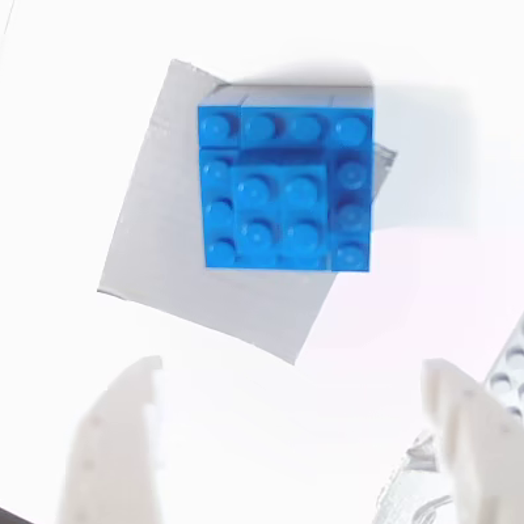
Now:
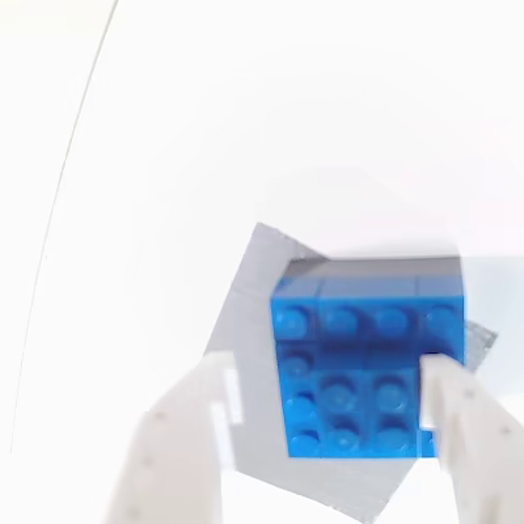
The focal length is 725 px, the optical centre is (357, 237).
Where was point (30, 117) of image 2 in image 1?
out of view
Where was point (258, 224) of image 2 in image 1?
[173, 60]
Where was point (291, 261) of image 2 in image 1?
[203, 92]
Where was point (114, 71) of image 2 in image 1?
out of view
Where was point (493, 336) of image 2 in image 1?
[393, 154]
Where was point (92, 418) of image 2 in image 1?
[27, 272]
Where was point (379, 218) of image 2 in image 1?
[281, 46]
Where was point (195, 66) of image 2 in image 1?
out of view
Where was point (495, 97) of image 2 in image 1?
out of view
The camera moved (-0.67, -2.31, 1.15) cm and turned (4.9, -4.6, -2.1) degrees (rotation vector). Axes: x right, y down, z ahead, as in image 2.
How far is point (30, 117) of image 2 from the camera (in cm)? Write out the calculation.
Same point in image 1: out of view, so can't triangulate
Depth: about 13.4 cm
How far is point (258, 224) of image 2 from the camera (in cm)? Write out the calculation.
Same point in image 1: (173, 60)
Lens distortion: too large to triangulate
Depth: about 13.6 cm
